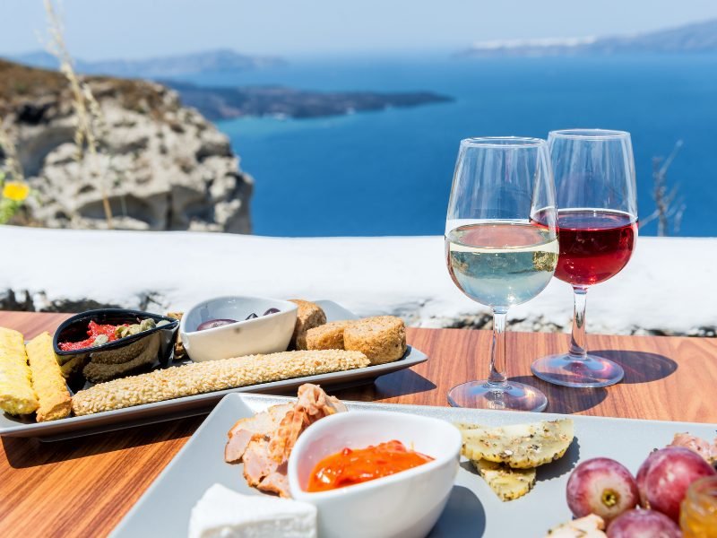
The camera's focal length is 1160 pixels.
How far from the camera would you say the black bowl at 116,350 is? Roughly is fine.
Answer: 68 cm
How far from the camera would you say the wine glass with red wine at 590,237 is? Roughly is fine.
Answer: 68 cm
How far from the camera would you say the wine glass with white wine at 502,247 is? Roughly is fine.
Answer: 64 cm
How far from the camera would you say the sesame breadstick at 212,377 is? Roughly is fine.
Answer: 67 cm
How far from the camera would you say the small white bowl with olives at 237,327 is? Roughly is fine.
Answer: 71 cm
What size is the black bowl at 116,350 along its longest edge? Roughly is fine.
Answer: 7 cm
